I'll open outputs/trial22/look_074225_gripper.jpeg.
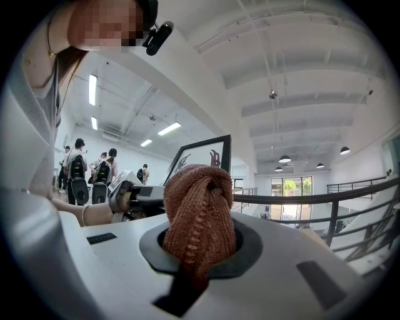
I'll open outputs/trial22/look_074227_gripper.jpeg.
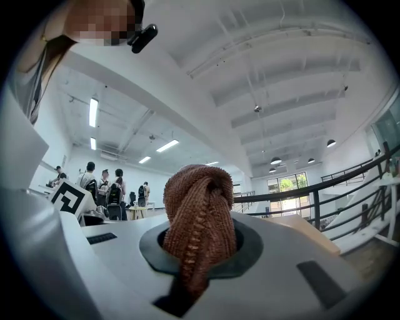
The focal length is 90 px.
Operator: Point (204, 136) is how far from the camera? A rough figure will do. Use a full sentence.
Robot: Seen from the camera, point (204, 136) lies at a depth of 2.0 m.
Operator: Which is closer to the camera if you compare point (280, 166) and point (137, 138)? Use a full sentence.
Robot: Depth-wise, of point (280, 166) and point (137, 138), the nearer is point (137, 138).
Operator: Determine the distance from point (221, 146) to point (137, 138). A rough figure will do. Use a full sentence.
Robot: The Euclidean distance from point (221, 146) to point (137, 138) measures 4.2 m.
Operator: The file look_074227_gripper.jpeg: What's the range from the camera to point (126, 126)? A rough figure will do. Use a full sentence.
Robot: From the look of it, point (126, 126) is 3.3 m from the camera.
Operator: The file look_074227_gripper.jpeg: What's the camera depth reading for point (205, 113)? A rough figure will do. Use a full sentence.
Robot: The depth of point (205, 113) is 2.1 m.
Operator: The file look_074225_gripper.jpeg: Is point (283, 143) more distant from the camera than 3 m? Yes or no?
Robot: yes
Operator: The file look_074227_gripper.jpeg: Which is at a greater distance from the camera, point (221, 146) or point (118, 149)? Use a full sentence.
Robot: Measured from the camera, the farther of point (221, 146) and point (118, 149) is point (118, 149).
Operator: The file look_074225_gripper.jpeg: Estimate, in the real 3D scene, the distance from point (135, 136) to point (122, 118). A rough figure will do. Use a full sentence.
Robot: As the crow flies, point (135, 136) to point (122, 118) is 1.9 m.
